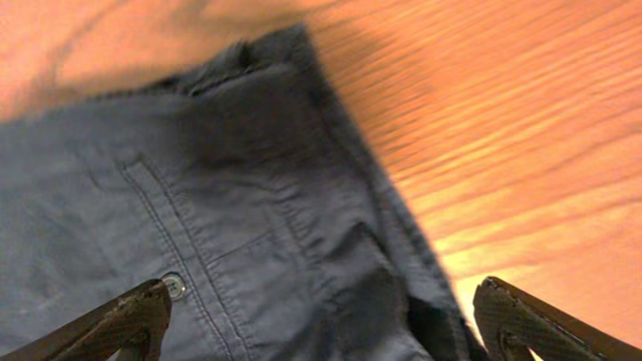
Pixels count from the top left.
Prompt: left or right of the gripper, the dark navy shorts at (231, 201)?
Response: Looks like left.

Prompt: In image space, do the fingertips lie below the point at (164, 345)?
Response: No.

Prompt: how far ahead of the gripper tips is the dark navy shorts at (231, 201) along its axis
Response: Approx. 0.115 m.

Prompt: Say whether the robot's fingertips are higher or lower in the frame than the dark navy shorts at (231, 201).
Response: In the frame, the robot's fingertips appear lower than the dark navy shorts at (231, 201).

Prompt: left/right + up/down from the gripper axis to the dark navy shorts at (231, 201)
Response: The gripper should go 0.060 m left and 0.033 m down.

